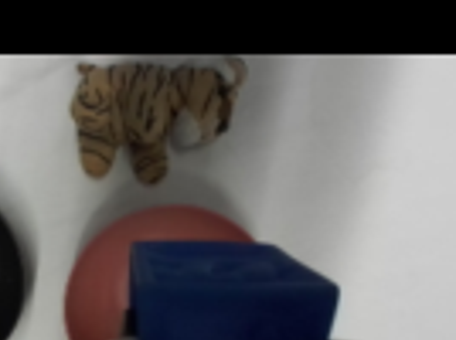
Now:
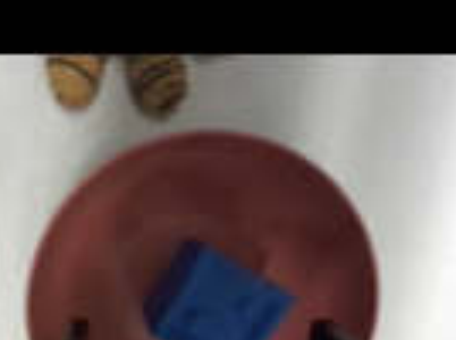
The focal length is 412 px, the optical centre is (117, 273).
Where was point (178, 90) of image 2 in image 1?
[162, 171]
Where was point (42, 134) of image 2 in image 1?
[74, 190]
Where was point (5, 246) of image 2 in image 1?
[46, 261]
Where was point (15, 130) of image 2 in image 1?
[57, 187]
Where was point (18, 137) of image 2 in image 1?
[59, 191]
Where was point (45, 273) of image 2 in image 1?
[76, 282]
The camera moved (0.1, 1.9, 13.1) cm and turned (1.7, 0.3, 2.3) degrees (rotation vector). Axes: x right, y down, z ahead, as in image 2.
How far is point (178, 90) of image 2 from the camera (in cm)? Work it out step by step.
Same point in image 1: (162, 171)
Lens distortion: small
Without the rotation = (162, 171) rotated by (-1.7, -0.3, -2.3) degrees = (156, 182)
Parallax in y = 182 − 90 = 92 px
Pixels from centre = 182 − 273 = -91 px
Depth = (focal length × move down − pixels from centre × move ahead) / parallax = (412 × 1.9 − (-91) × 13.1) / 92 = (782.8 − (-1192.1)) / 92 = 1974.9 / 92 = 21.5 cm
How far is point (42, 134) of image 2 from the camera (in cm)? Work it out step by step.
Same point in image 1: (74, 190)
Lens distortion: small
Without the rotation = (74, 190) rotated by (-1.7, -0.3, -2.3) degrees = (69, 204)
Parallax in y = 204 − 134 = 70 px
Pixels from centre = 204 − 273 = -69 px
Depth = (focal length × move down − pixels from centre × move ahead) / parallax = (412 × 1.9 − (-69) × 13.1) / 70 = (782.8 − (-903.9)) / 70 = 1686.7 / 70 = 24.1 cm
